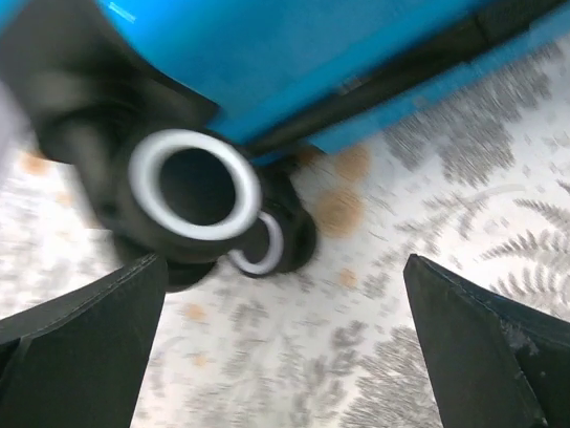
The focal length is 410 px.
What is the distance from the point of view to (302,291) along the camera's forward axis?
0.33 m

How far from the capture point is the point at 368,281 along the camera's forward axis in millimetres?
310

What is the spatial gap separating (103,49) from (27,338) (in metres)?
0.12

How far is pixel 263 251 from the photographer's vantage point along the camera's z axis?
31.0 centimetres

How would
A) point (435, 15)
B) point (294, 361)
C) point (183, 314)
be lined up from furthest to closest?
point (183, 314) > point (294, 361) > point (435, 15)

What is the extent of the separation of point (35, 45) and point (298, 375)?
27.6 cm

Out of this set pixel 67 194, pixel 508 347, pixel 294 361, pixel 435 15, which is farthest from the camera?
pixel 67 194

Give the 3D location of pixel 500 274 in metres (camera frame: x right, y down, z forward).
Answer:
(0.146, 0.041, 0.275)

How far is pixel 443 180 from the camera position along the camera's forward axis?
0.968 feet

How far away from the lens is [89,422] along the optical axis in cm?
9.3

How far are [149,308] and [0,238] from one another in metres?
0.45

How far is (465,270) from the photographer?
11.18 inches

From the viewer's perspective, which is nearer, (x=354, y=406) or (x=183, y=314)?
(x=354, y=406)

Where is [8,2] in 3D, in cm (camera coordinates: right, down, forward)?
(-10.0, -7.7, 14.9)

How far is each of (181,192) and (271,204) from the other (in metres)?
0.14

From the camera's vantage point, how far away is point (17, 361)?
0.07 metres

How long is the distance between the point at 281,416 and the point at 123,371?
0.818 feet

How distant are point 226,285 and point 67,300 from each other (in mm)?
262

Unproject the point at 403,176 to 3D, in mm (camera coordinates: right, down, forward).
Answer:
(89, -28, 306)

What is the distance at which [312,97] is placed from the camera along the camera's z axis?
22.1 cm

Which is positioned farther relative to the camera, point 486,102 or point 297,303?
point 297,303

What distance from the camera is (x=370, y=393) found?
0.30 metres

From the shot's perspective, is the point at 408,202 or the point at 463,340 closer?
the point at 463,340
